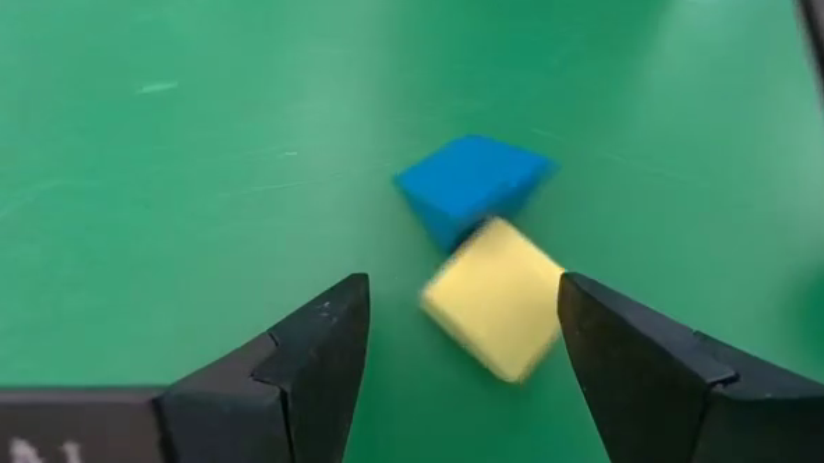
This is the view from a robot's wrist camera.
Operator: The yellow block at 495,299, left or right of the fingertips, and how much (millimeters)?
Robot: 8 mm right, roughly.
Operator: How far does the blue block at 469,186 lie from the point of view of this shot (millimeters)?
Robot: It's roughly 120 mm from the lens.
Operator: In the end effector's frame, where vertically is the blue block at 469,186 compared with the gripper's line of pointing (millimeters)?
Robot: That's 23 mm up, gripper frame.
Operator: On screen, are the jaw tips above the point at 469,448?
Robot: Yes.
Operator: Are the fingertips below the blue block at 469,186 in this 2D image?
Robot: Yes.
